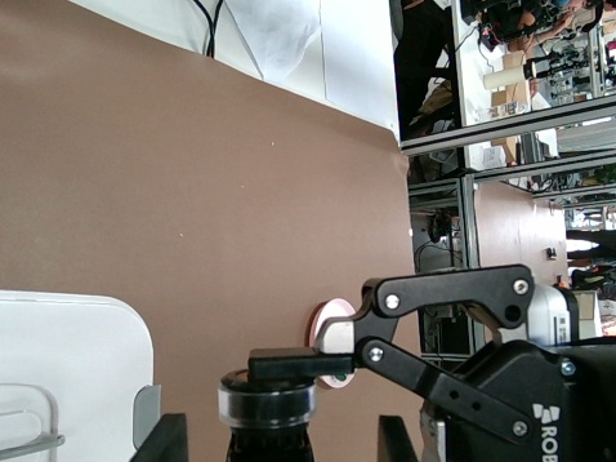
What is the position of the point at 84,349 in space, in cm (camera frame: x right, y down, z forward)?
(-19.9, 10.5, 43.8)

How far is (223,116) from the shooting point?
83.6 centimetres

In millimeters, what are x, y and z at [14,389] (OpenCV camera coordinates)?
(-231, 124, 385)

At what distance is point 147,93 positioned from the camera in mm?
714

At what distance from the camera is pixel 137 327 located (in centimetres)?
48.6

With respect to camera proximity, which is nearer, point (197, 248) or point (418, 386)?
point (418, 386)

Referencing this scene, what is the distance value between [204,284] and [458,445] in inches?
24.82

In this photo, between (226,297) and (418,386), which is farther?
(226,297)

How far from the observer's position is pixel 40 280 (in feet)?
1.835

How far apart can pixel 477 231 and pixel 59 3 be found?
1.695 metres

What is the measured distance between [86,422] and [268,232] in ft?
1.692

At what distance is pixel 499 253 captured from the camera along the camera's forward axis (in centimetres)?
222.2

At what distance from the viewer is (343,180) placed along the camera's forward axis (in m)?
1.132

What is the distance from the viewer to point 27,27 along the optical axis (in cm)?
58.7

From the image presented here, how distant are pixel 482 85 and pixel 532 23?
0.420m

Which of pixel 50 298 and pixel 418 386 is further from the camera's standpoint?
pixel 50 298

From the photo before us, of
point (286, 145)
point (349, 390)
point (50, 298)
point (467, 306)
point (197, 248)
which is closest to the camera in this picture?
point (467, 306)

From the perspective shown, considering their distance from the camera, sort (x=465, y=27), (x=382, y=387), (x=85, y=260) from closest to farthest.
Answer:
(x=85, y=260) < (x=382, y=387) < (x=465, y=27)

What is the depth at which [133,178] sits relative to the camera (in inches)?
26.71

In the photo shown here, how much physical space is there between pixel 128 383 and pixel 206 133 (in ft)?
1.469

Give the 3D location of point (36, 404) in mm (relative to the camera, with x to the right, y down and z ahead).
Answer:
(-221, 141, 397)

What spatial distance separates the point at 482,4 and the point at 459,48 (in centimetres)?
34.2

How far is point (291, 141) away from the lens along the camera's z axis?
987mm
